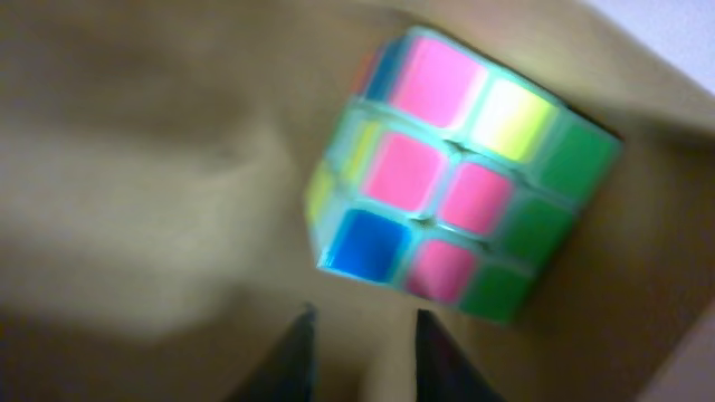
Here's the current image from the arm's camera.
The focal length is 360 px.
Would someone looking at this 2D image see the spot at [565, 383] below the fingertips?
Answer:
yes
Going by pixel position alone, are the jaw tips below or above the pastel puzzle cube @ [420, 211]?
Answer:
below
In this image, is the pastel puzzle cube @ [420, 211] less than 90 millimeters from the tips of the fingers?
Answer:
yes
